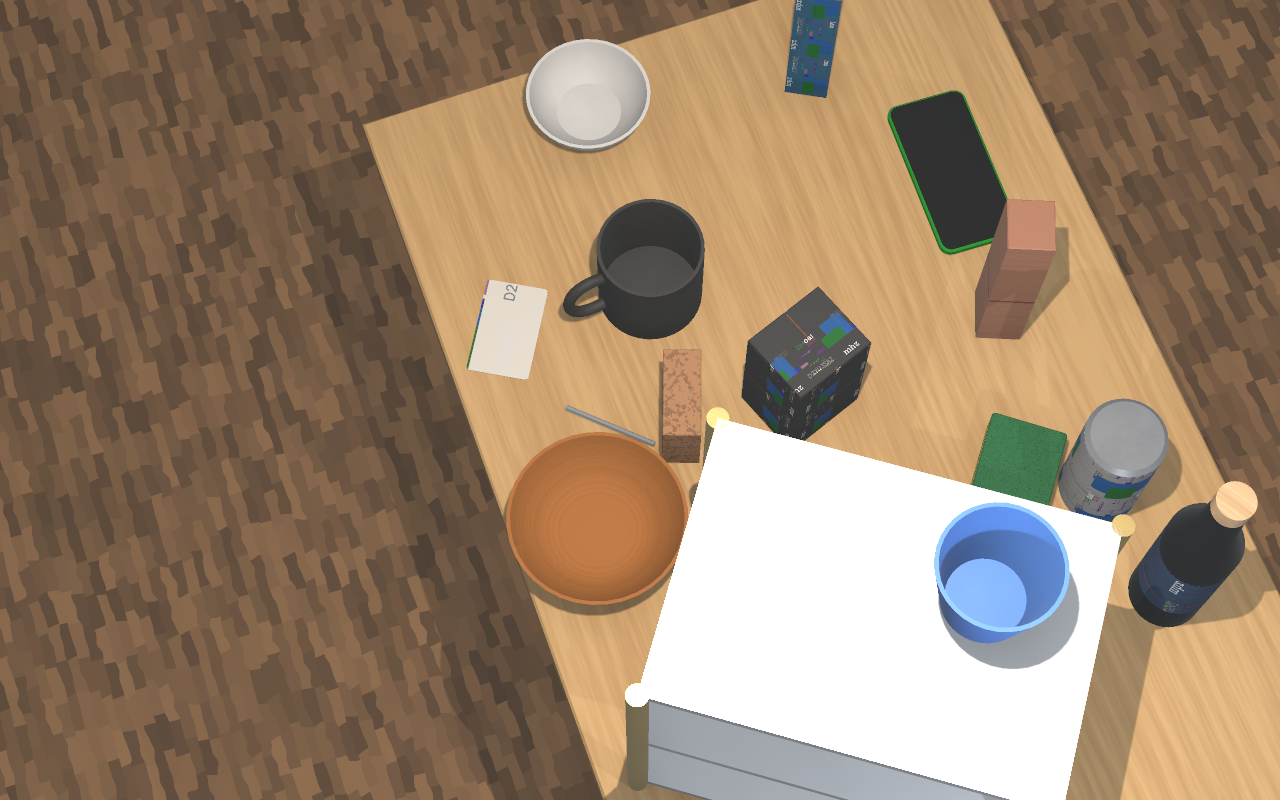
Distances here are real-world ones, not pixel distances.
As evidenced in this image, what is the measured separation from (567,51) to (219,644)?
96.1cm

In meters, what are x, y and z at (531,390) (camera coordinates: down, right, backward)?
(-0.008, -0.092, -1.841)

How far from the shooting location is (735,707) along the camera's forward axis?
1.452 meters

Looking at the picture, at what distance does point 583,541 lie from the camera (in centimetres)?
178.8

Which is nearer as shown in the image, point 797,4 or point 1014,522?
point 1014,522

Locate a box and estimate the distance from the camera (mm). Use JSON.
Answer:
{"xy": [681, 406], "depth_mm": 1764}

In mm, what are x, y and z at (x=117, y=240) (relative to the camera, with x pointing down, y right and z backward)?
(-202, -661, -2738)

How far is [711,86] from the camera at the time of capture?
194.9 centimetres

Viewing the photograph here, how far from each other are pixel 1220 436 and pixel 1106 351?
0.849 m

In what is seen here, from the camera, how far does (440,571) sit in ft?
8.458

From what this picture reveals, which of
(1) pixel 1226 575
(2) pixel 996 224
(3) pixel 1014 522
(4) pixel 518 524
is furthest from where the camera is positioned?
(2) pixel 996 224

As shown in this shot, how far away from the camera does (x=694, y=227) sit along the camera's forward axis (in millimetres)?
1803

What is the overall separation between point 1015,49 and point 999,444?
117.5cm

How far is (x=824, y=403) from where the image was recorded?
1.771 meters

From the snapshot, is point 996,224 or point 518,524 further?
point 996,224

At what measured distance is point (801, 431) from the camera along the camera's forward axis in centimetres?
179.1

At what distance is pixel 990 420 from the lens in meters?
1.801

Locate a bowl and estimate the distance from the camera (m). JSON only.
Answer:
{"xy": [597, 518], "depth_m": 1.795}

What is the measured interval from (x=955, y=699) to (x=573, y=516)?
1.463 feet
